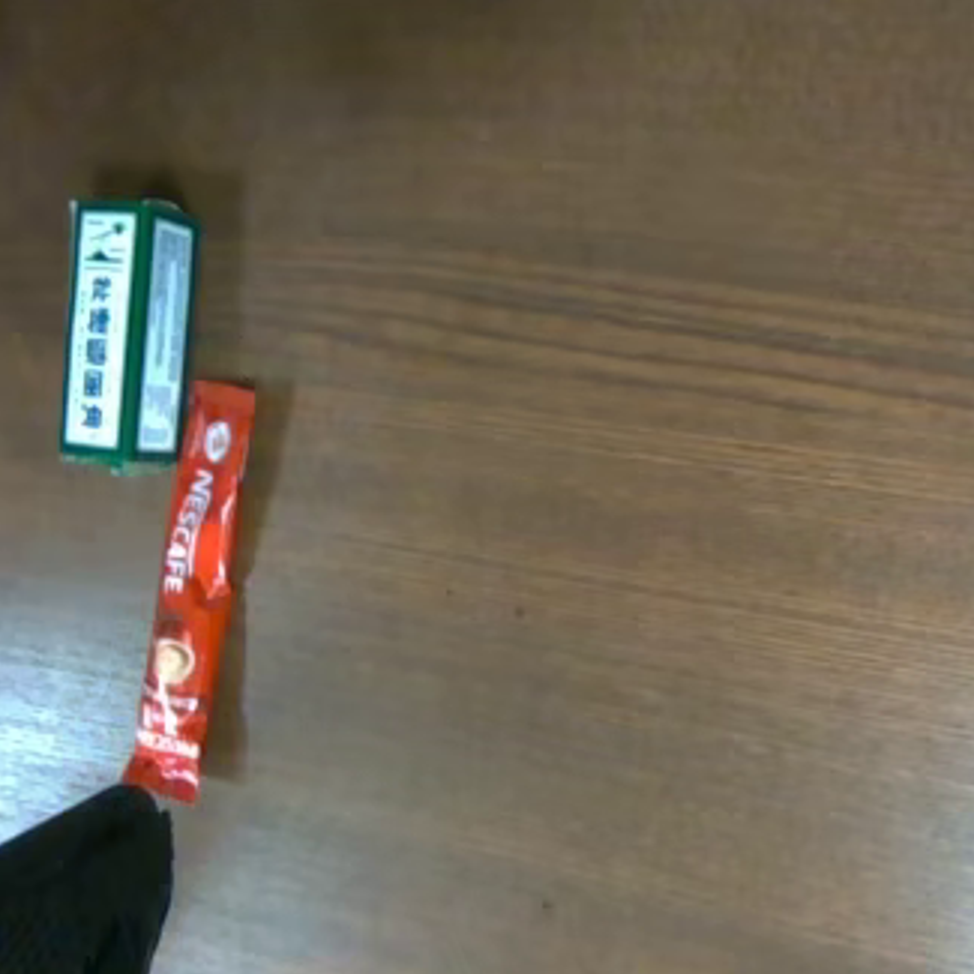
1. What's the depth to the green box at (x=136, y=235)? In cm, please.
34.1 cm
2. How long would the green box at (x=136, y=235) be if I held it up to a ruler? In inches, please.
3.7 in
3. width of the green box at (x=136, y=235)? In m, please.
0.040 m
